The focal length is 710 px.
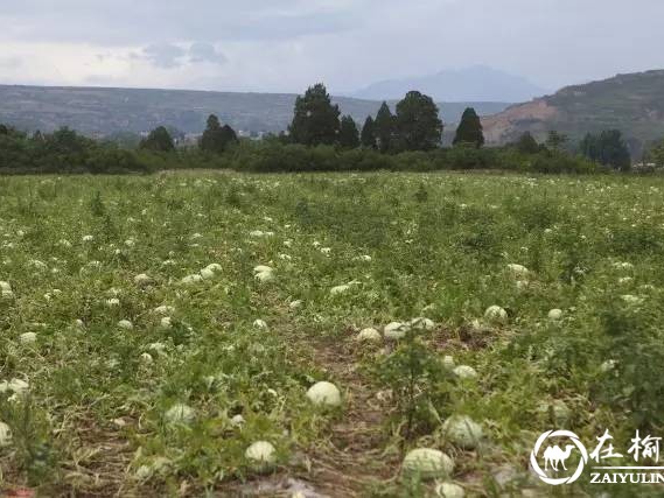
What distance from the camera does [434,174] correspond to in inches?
1446

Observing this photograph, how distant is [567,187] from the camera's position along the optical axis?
24.0 metres

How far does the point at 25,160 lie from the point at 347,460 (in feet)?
156

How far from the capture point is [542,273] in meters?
8.92

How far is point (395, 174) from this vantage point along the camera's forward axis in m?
34.8

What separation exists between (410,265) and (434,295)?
1.42 m

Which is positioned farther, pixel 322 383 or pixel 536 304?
pixel 536 304

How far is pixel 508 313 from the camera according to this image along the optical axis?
730 cm

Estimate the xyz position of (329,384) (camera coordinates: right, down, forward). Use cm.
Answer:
(-2, 101, 529)

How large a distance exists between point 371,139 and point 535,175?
35863mm

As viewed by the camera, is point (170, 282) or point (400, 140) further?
point (400, 140)

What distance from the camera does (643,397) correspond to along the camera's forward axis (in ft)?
14.6

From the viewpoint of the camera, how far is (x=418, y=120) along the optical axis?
6885cm

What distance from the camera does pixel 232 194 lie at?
59.5 feet

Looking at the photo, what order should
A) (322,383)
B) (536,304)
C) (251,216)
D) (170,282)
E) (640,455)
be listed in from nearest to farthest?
(640,455) < (322,383) < (536,304) < (170,282) < (251,216)

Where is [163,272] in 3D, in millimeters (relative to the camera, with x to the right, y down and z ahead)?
(-2250, 312, 9521)

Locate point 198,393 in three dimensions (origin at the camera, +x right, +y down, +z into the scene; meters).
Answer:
(-0.99, 1.08, 5.30)

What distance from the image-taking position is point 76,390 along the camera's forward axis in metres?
5.38

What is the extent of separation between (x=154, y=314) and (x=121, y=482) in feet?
10.6

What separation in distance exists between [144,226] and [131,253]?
10.4 feet

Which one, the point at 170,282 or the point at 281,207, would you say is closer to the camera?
the point at 170,282

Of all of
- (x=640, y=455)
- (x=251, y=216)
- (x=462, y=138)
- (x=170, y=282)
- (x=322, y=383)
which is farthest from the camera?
(x=462, y=138)

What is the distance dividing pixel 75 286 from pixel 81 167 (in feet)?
129
